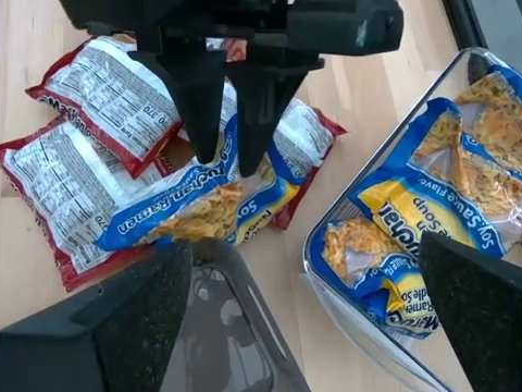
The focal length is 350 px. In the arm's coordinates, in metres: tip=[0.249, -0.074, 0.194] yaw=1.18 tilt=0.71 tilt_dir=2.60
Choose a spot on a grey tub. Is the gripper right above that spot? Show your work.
Grey tub: at (239, 316)
Where the gripper would land: (254, 296)
Gap right in the image ≈ -0.011 m
Gap up in the image ≈ -0.015 m
Image right, in the arm's axes = (cos(yaw), sin(yaw)) = (cos(1.18), sin(1.18)) = (0.381, 0.925)
Image up, in the arm's axes = (-sin(yaw), cos(yaw)) = (-0.925, 0.381)
Move = gap right × image right + gap up × image up = -0.011 × (0.381, 0.925) + (-0.015) × (-0.925, 0.381) = (0.010, -0.016) m
Target = tip + move = (0.249, -0.074) + (0.010, -0.016) = (0.259, -0.090) m
Distance to move = √(0.010² + (-0.016)²) = 0.019 m
Lined up (within 0.02 m)? 0.019 < 0.02, so yes
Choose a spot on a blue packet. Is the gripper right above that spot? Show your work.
Blue packet: at (185, 212)
Where the gripper would land: (254, 296)
Gap right in the image ≈ -0.053 m
Gap up in the image ≈ 0.050 m
Image right, in the arm's axes = (cos(yaw), sin(yaw)) = (cos(1.18), sin(1.18)) = (0.381, 0.925)
Image up, in the arm's axes = (-sin(yaw), cos(yaw)) = (-0.925, 0.381)
Move = gap right × image right + gap up × image up = -0.053 × (0.381, 0.925) + 0.050 × (-0.925, 0.381) = (-0.066, -0.030) m
Target = tip + move = (0.249, -0.074) + (-0.066, -0.030) = (0.183, -0.104) m
Distance to move = √((-0.066)² + (-0.030)²) = 0.072 m
Lined up (within 0.02 m)? 0.072 ≥ 0.02, so no
